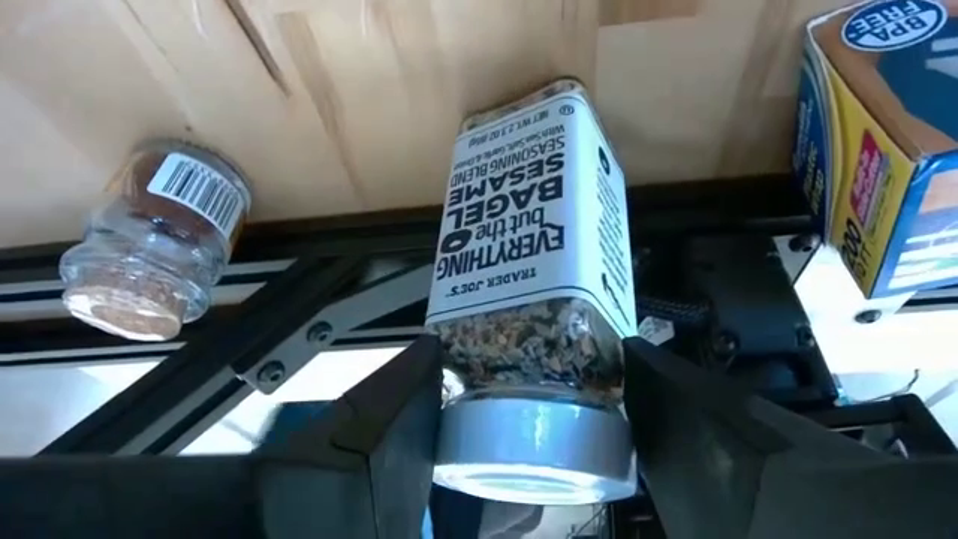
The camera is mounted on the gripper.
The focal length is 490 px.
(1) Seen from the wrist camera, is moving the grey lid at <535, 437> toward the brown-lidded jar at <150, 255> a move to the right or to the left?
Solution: Left
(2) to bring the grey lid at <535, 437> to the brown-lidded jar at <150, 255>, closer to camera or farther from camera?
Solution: Farther
